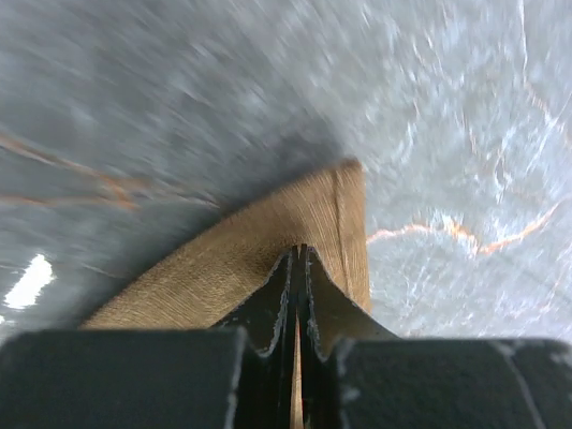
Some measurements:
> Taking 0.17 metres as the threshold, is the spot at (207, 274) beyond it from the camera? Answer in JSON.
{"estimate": false}
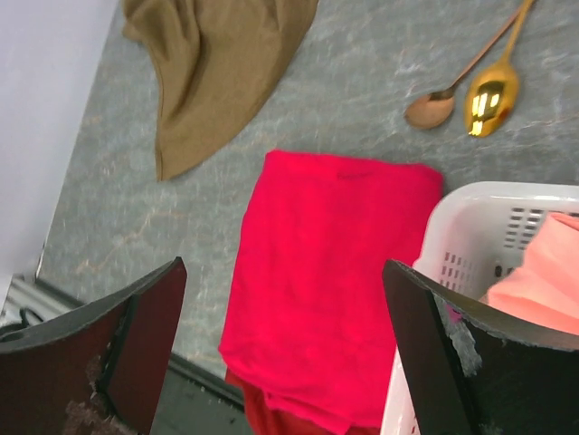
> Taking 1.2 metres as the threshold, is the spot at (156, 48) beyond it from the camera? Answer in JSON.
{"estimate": false}
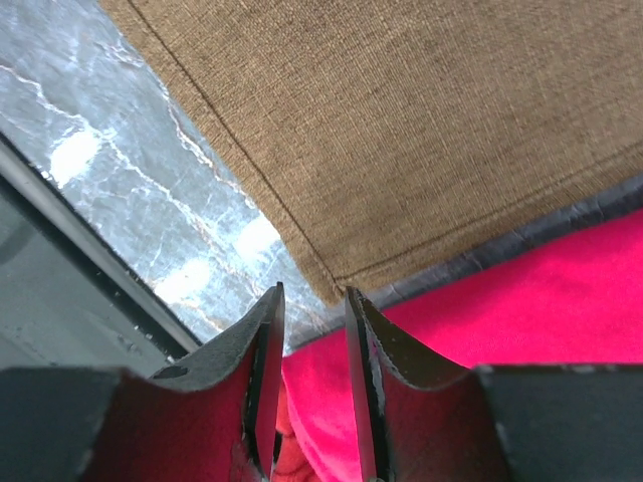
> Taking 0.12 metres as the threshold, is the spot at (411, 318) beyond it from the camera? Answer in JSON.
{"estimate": true}
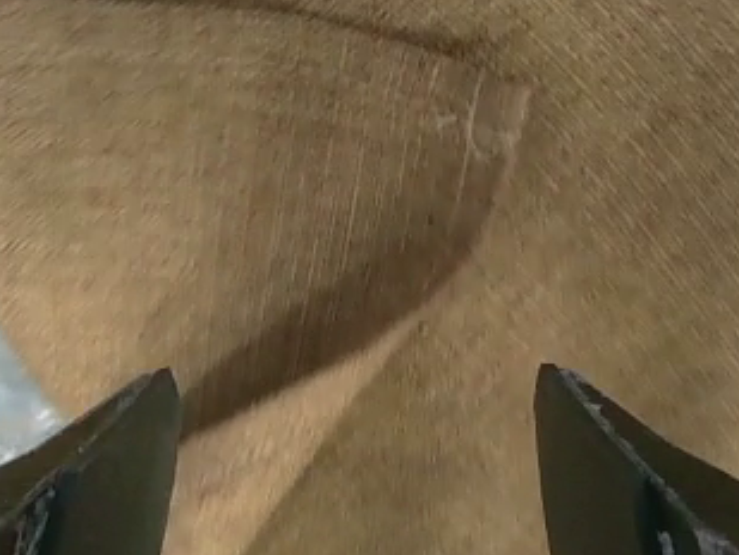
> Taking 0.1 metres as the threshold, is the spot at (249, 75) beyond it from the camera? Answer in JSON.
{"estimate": true}
